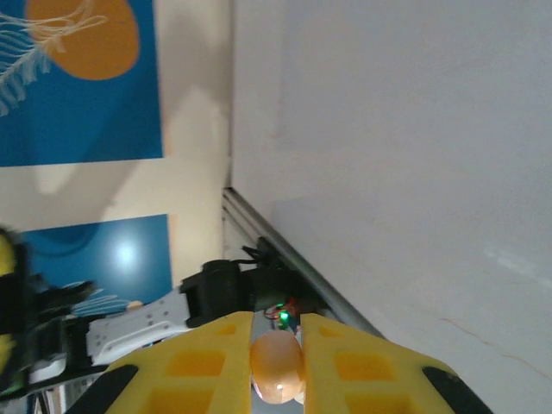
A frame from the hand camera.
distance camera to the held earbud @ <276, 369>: 3.3 in
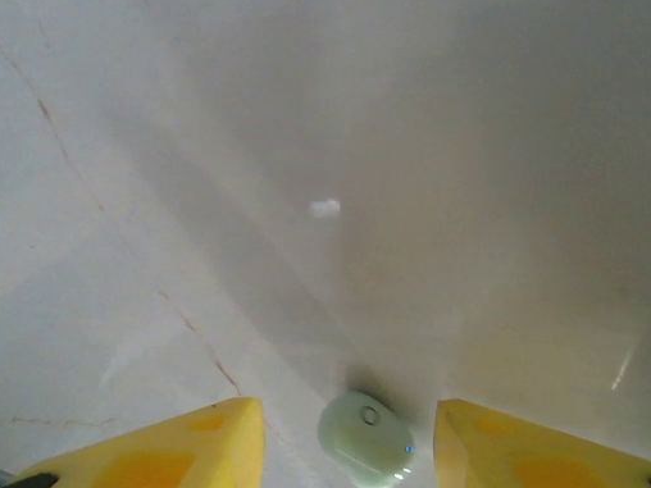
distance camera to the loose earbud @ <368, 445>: 3.9 in
